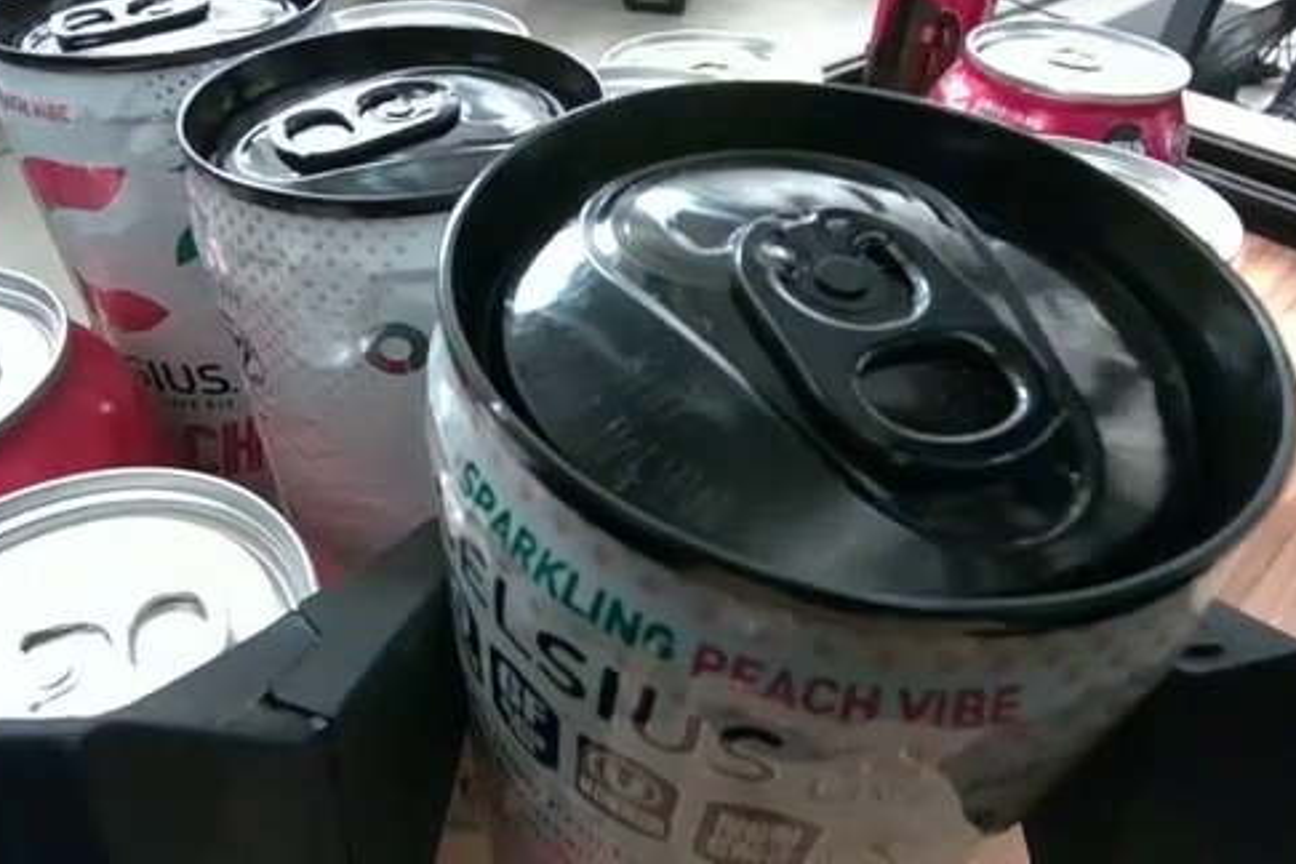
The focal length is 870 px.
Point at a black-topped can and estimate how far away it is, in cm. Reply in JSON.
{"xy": [862, 412], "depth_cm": 6.4}
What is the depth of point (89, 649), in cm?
9.2
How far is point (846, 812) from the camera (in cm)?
6.1
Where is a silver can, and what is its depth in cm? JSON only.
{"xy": [105, 36], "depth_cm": 14.3}
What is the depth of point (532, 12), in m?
3.331
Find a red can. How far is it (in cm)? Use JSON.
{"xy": [1065, 78], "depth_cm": 21.4}
